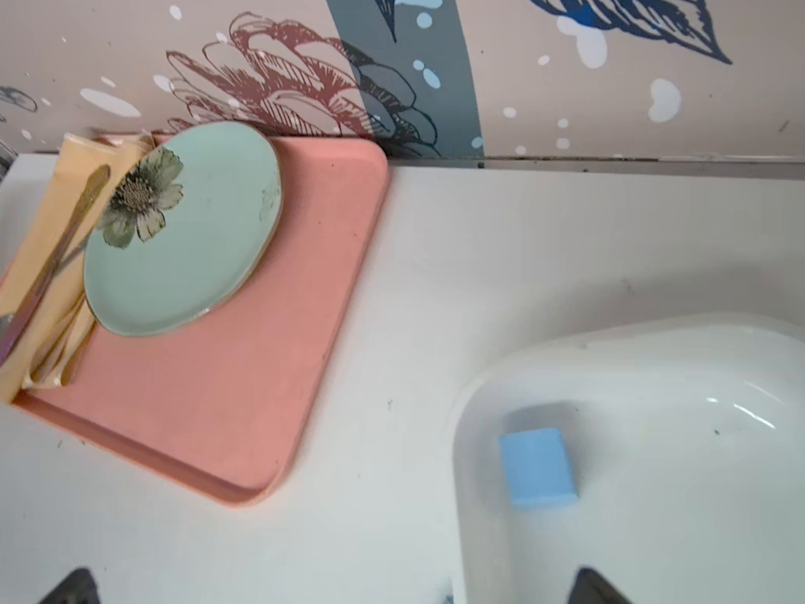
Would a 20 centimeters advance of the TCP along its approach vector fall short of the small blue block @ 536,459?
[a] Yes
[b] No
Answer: b
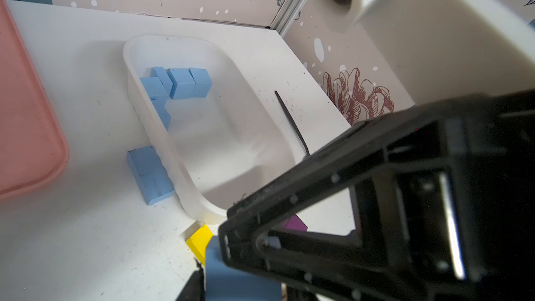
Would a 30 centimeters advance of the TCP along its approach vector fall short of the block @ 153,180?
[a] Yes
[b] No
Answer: b
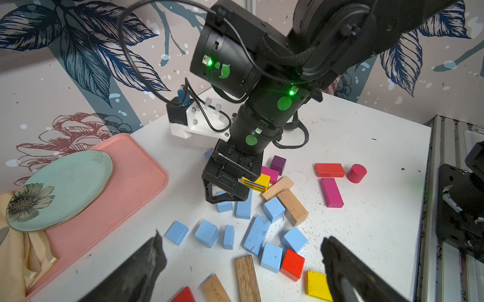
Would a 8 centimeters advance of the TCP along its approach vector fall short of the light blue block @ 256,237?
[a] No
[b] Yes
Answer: b
